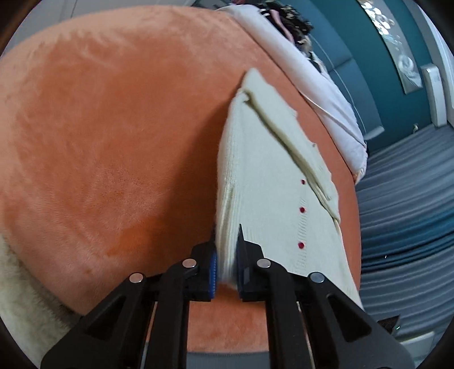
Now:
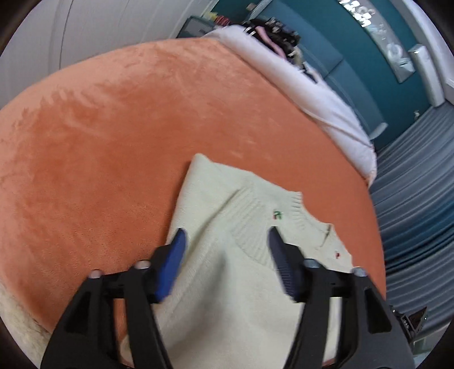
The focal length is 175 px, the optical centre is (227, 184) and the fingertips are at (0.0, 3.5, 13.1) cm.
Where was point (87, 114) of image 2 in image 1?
[101, 50]
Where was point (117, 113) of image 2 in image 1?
[129, 53]
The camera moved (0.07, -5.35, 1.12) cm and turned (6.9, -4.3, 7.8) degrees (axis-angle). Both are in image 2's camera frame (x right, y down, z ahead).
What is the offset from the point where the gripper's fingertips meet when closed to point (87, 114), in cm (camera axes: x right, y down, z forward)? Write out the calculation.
Same point in image 1: (101, 50)
Lens distortion: too large to triangulate
Estimated depth ≈ 15.8 cm
Right of the camera ≈ -18.1 cm
Down from the camera ≈ -9.0 cm
From the fingertips = (right, down, depth) - fingertips = (-18.1, -9.0, 15.8) - (0.0, 3.5, 13.1) = (-18.1, -12.5, 2.7) cm
Between the fingers? no
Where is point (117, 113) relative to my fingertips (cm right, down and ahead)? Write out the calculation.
Same point in image 1: (129, 53)
Lens distortion: too large to triangulate
Estimated depth ≈ 19.0 cm
Right of the camera ≈ -14.9 cm
Down from the camera ≈ -9.6 cm
From the fingertips = (right, down, depth) - fingertips = (-14.9, -9.6, 19.0) - (0.0, 3.5, 13.1) = (-14.9, -13.1, 5.9) cm
Between the fingers? no
